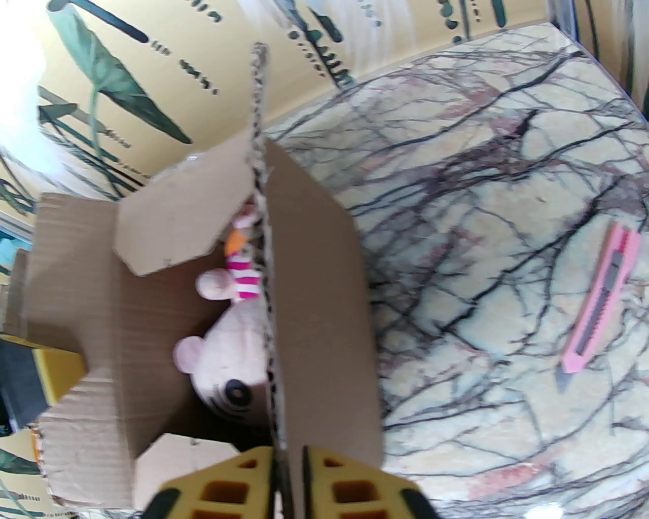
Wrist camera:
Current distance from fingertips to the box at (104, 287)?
17.6 cm
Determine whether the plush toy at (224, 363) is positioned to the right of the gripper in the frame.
no
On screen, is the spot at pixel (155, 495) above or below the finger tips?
below
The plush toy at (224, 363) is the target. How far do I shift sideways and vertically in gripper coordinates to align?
left 4.9 cm, then down 8.0 cm
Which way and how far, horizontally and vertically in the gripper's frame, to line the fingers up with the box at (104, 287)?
left 12.9 cm, then down 2.4 cm
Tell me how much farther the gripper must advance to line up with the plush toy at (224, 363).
11.1 cm
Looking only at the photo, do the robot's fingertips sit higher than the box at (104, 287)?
no
